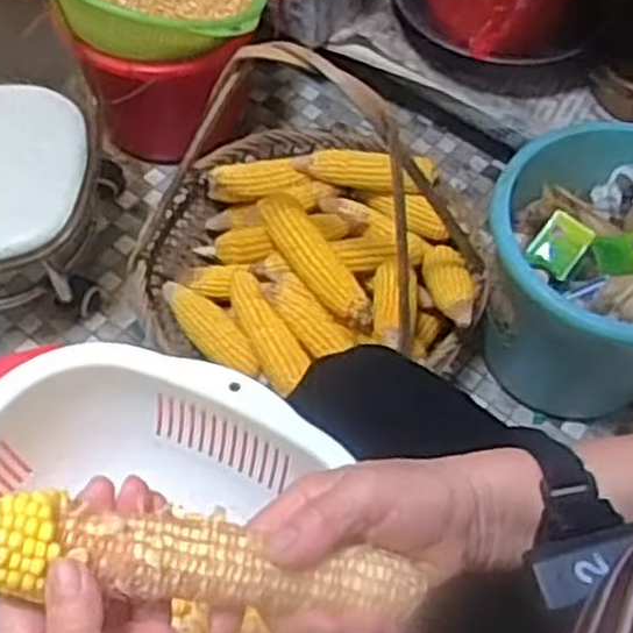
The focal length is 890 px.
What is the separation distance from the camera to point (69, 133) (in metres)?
1.086

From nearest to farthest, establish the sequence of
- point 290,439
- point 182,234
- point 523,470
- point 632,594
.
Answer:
point 632,594 → point 523,470 → point 290,439 → point 182,234

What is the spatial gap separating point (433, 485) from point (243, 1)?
2.963 feet

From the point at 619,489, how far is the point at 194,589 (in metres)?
0.210

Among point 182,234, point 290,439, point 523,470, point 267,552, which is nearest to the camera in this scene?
point 267,552

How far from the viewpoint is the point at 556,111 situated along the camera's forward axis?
1251mm

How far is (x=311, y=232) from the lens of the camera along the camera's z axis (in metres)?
1.081

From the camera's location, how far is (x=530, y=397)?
1102 millimetres

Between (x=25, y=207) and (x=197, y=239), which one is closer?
(x=25, y=207)

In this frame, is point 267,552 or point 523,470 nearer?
point 267,552

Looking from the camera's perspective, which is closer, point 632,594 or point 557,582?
point 632,594

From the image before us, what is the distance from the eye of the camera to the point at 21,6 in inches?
46.17

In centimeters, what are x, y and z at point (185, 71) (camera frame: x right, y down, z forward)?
(-16.5, -30.8, 111.5)

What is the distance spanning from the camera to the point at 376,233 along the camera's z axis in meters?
1.119

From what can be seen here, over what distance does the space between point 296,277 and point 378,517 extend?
27.29 inches

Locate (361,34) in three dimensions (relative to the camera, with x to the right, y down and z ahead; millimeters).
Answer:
(65, -411, 1289)

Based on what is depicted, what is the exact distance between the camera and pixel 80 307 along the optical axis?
3.820 ft

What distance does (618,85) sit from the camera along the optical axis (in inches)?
45.13

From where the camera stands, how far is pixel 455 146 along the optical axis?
4.401ft

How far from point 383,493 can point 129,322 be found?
813 mm

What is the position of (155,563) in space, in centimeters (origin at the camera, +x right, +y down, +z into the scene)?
(-6.6, 10.2, 36.6)

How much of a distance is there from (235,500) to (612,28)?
0.886 m

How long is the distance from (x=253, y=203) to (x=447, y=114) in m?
0.341
